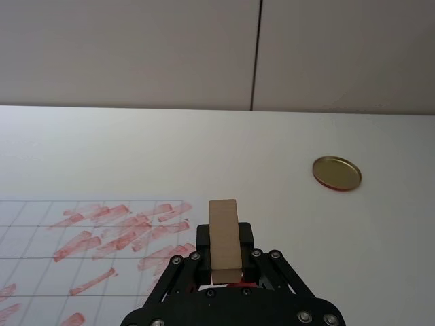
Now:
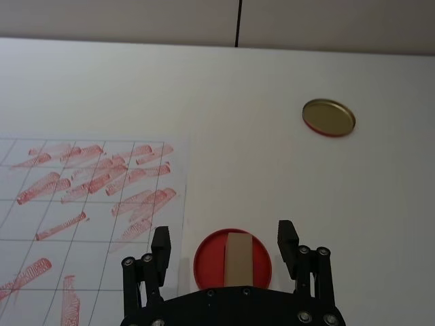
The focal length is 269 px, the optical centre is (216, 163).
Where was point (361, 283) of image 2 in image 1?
out of view
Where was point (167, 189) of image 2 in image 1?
[187, 244]
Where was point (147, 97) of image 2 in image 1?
[169, 159]
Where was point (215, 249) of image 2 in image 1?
hidden
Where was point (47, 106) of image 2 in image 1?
[82, 170]
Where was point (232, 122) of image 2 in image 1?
[246, 180]
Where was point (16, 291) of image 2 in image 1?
out of view
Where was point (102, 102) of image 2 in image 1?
[130, 164]
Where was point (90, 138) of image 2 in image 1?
[118, 198]
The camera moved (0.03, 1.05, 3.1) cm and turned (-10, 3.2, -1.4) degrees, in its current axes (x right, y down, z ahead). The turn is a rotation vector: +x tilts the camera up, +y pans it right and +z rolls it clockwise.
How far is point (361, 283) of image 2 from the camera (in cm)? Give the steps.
Same point in image 1: out of view, so can't triangulate
Depth by eye: about 22.2 cm
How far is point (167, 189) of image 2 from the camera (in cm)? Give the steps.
Same point in image 1: (187, 244)
Lens distortion: small
With the camera's turn undone = (187, 244) rotated by (10, -3.2, 1.4) degrees = (172, 194)
Disparity in x = 172 - 167 = 5 px, too small to triangulate
Depth by eye: about 26.8 cm
